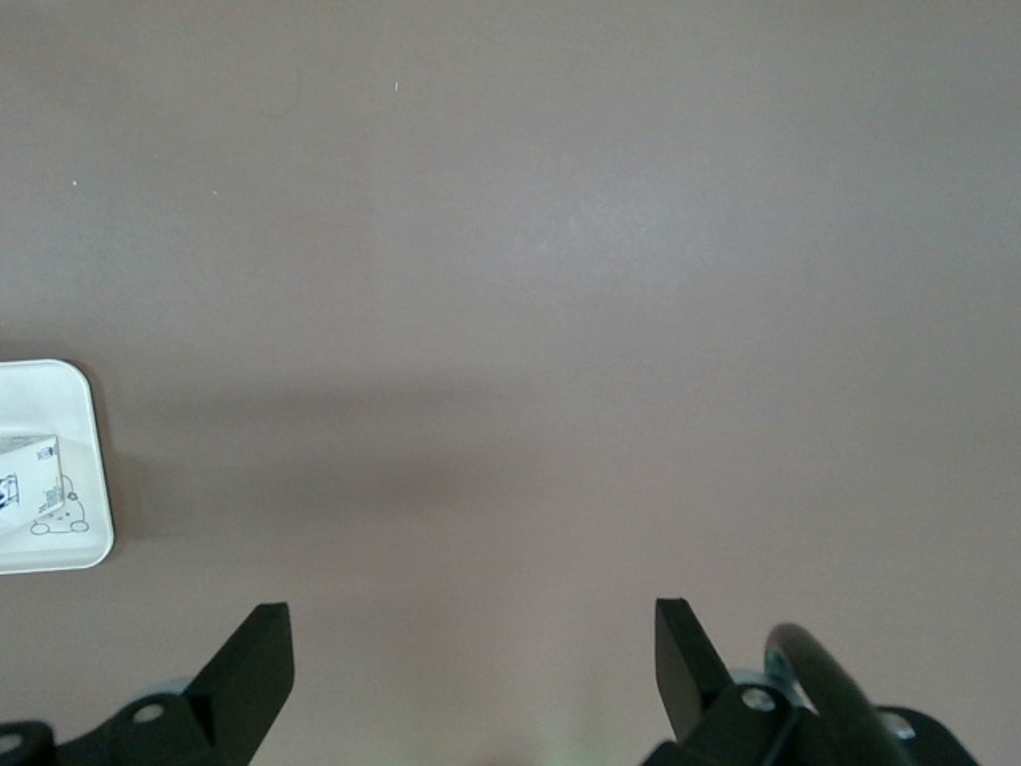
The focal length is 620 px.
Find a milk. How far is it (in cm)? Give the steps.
Location: (32, 479)
Opposite edges: (31, 436), (31, 522)
Apparent size = 522 - 436 = 86 px
Real size ≈ 8.4 cm
Depth = focal length × real size / apparent size = 620 × 8.4 / 86 = 60.6 cm
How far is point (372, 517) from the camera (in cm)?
64.7
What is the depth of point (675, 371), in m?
0.63
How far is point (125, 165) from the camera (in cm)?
59.1
